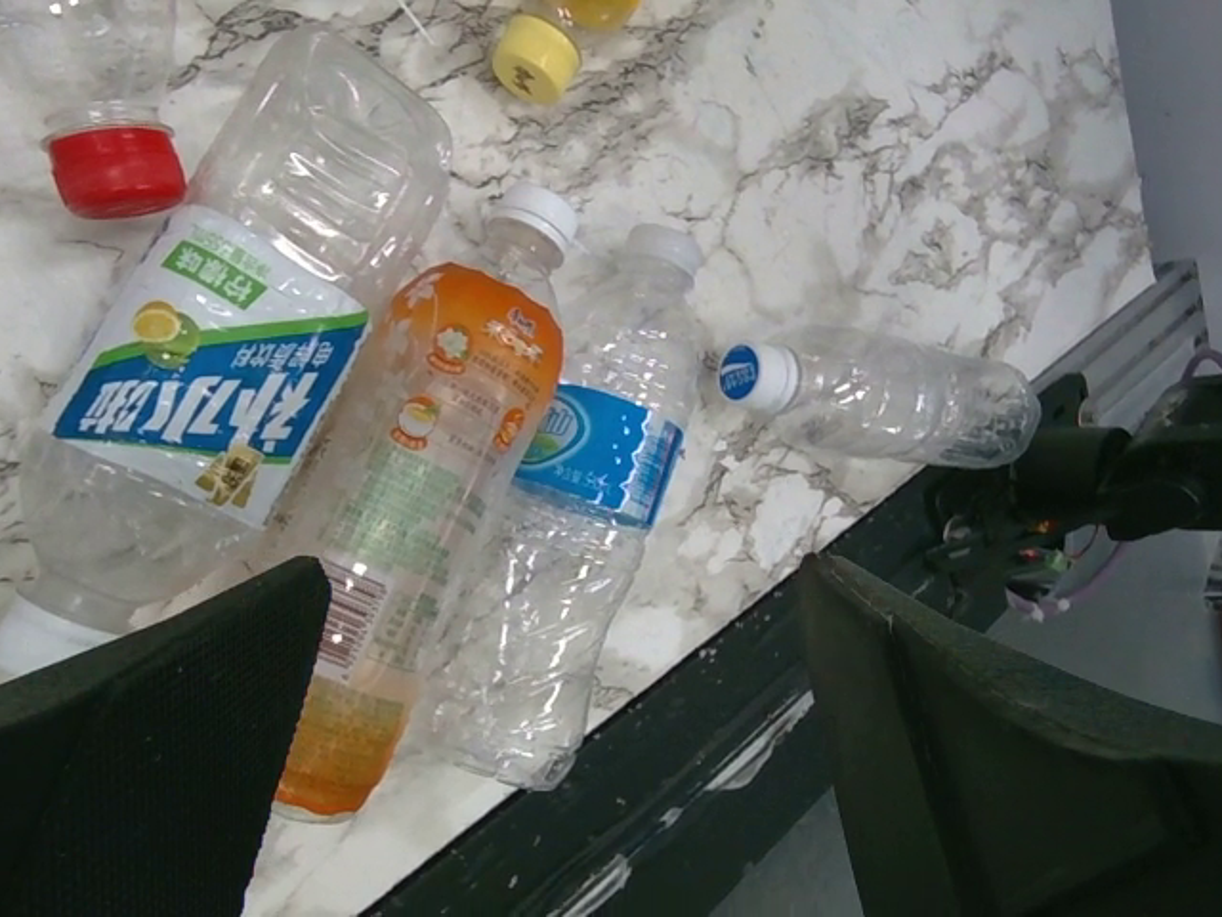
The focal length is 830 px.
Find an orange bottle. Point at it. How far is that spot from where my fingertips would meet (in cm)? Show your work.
Where the fingertips would meet: at (559, 572), depth: about 14.9 cm
Orange bottle: at (459, 367), depth: about 26.2 cm
Ahead = object depth - fingertip depth = 26.2 - 14.9 = 11.3 cm
Right of the fingertips: about -3.7 cm
Down from the fingertips: about -5.1 cm
Total distance = sqrt(ahead^2 + right^2 + down^2) = sqrt(11.3^2 + (-3.7)^2 + (-5.1)^2) = 12.9 cm
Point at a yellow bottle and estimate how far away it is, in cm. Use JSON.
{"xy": [533, 62], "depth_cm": 30.4}
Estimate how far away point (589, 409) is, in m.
0.30
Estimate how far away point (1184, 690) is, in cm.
74.1
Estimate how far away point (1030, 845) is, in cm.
7.3
